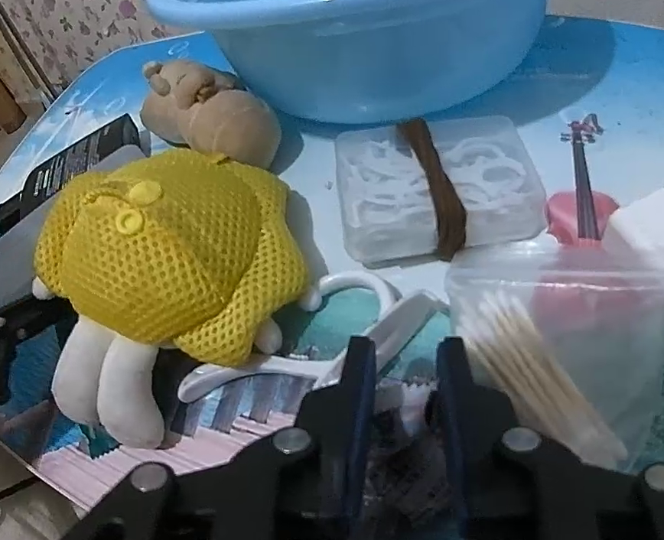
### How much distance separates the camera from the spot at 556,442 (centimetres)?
7.4 cm

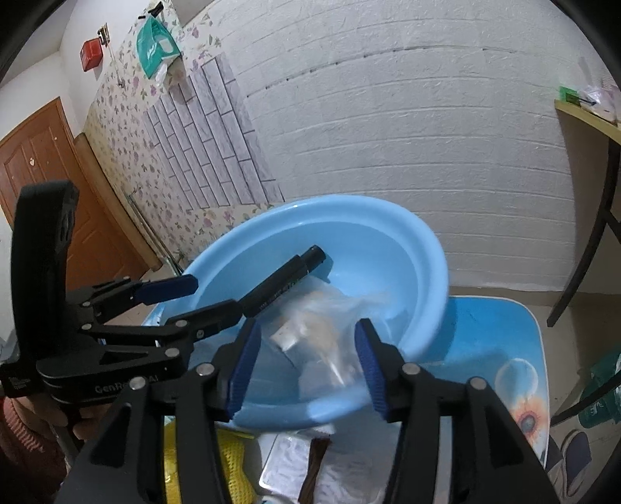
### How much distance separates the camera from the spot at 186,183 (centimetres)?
101.1 cm

